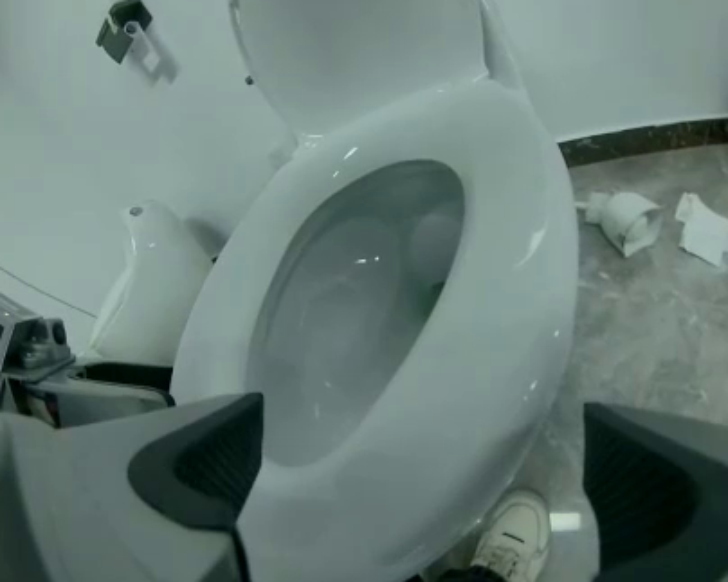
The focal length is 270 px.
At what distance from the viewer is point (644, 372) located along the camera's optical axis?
11.56 inches

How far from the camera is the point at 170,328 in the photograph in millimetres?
1019

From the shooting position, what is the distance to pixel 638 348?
0.314 meters

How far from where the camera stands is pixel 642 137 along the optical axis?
426mm

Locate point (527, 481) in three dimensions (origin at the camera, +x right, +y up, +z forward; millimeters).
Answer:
(245, -316, 337)

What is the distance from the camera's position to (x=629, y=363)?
0.316m

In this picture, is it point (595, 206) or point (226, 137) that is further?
point (226, 137)

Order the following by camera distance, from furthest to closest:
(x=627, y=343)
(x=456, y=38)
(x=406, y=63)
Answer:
(x=627, y=343) → (x=406, y=63) → (x=456, y=38)

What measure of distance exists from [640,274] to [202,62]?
1.253 m

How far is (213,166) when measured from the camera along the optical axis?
0.965 metres

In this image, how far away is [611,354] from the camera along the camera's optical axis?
342 mm

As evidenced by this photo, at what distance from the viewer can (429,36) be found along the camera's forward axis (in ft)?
0.819

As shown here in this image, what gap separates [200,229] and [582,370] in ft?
5.356

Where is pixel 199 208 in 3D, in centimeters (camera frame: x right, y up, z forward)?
(-79.3, 37.5, 119.9)

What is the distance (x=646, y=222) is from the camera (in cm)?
33.4

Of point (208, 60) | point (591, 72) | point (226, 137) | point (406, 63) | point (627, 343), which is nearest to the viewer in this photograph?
point (406, 63)

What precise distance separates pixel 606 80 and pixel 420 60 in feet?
1.786

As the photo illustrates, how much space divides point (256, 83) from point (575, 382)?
73.4cm

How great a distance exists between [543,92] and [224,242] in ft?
4.889

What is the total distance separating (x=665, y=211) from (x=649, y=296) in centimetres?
24.9

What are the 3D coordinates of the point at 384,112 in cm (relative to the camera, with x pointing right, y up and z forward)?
(2.0, 23.9, 32.1)

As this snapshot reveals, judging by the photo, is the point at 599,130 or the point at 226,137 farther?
the point at 226,137
